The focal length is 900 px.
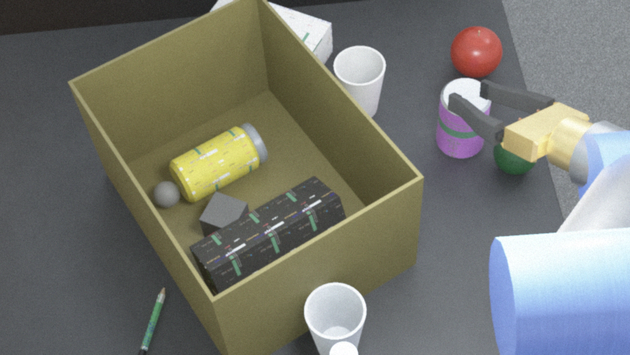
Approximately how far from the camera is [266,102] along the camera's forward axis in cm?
146.4

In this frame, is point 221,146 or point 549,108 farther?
point 221,146

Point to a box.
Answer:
(266, 234)

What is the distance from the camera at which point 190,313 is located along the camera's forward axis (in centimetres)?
126.1

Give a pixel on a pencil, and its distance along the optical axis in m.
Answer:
[152, 322], 1.245 m

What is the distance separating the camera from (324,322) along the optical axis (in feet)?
3.993

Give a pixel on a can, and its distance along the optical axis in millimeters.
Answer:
(453, 126), 1323 millimeters

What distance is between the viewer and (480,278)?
1.270 m

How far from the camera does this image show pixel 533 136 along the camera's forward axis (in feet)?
3.513

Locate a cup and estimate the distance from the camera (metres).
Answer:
(335, 315), 1.214 metres

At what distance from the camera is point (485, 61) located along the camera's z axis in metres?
1.421

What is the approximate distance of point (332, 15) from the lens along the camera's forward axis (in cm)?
157.0

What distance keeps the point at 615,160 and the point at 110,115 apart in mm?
711

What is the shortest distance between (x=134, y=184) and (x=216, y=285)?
0.596 ft

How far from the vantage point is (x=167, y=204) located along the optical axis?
1.335 meters

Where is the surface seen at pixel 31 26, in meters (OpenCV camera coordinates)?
(-0.560, -0.298, 1.783)

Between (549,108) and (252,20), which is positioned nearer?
(549,108)

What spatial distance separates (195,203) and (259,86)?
0.752ft

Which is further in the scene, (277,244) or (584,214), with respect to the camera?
(277,244)

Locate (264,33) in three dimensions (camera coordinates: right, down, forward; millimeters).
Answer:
(-77, -217, 1357)

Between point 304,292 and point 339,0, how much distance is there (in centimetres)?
82.2
